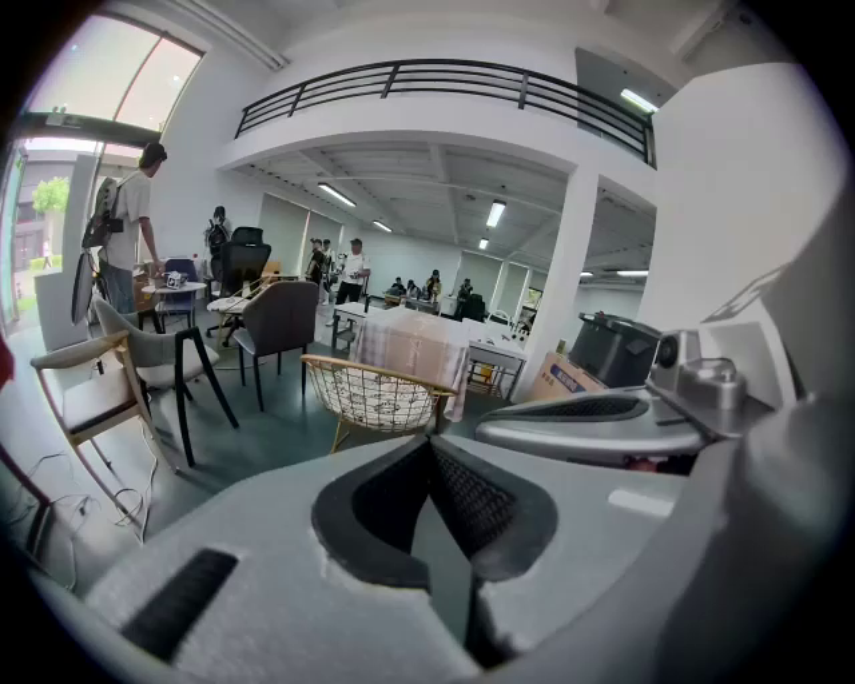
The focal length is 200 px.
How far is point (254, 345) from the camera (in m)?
0.851
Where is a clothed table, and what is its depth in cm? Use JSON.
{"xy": [418, 344], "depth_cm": 109.3}
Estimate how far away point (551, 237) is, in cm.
364.7
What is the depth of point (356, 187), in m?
3.371
